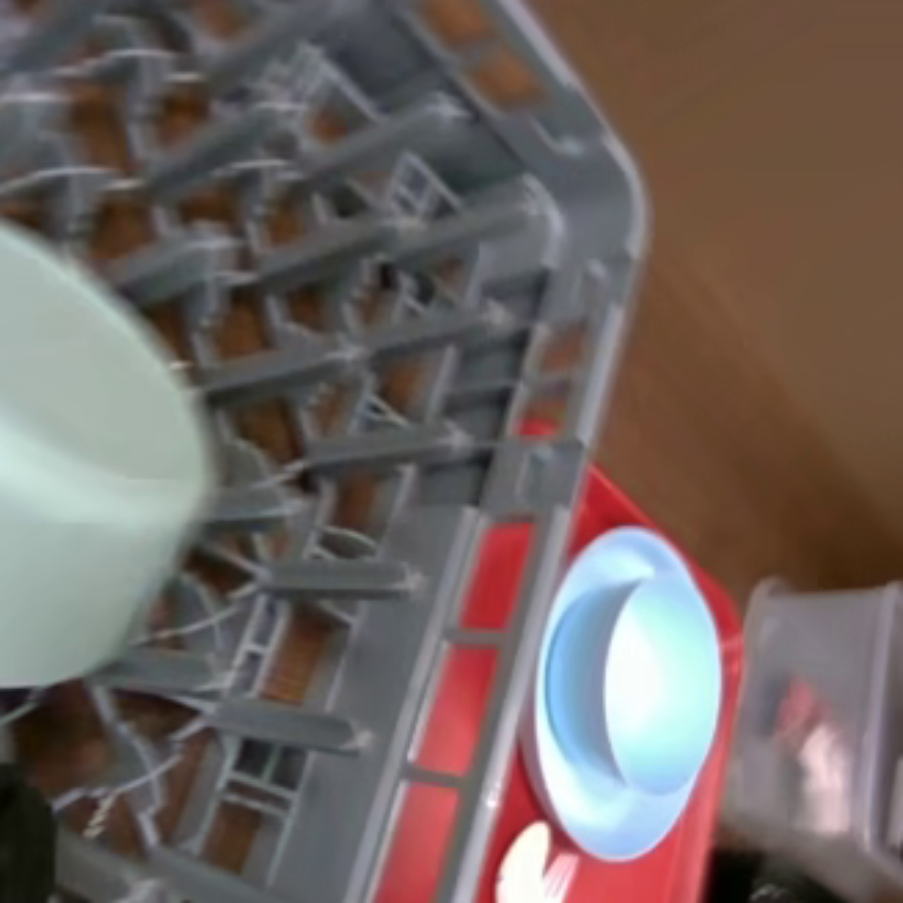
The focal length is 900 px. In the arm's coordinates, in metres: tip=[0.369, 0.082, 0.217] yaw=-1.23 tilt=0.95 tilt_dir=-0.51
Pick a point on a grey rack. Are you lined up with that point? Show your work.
Grey rack: pixel (328, 169)
Where the gripper would land if lowered straight down: (12, 698)
Gap right in the image ≈ 0.129 m
Gap up in the image ≈ 0.189 m
Image right, in the arm's axes = (cos(yaw), sin(yaw)) = (cos(-1.23), sin(-1.23)) = (0.334, -0.942)
Image up, in the arm's axes = (-sin(yaw), cos(yaw)) = (0.942, 0.334)
Move = gap right × image right + gap up × image up = 0.129 × (0.334, -0.942) + 0.189 × (0.942, 0.334) = (0.221, -0.058) m
Target = tip + move = (0.369, 0.082) + (0.221, -0.058) = (0.590, 0.024) m
Distance to move = √(0.221² + (-0.058)²) = 0.228 m
Lined up (within 0.02 m)? 0.228 ≥ 0.02, so no
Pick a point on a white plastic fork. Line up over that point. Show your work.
White plastic fork: pixel (562, 874)
Where the gripper would land if lowered straight down: (12, 698)
Gap right in the image ≈ 0.311 m
Gap up in the image ≈ -0.121 m
Image right, in the arm's axes = (cos(yaw), sin(yaw)) = (cos(-1.23), sin(-1.23)) = (0.334, -0.942)
Image up, in the arm's axes = (-sin(yaw), cos(yaw)) = (0.942, 0.334)
Move = gap right × image right + gap up × image up = 0.311 × (0.334, -0.942) + (-0.121) × (0.942, 0.334) = (-0.010, -0.333) m
Target = tip + move = (0.369, 0.082) + (-0.010, -0.333) = (0.359, -0.251) m
Distance to move = √((-0.010)² + (-0.333)²) = 0.333 m
Lined up before the move (within 0.02 m)? 0.333 ≥ 0.02, so no
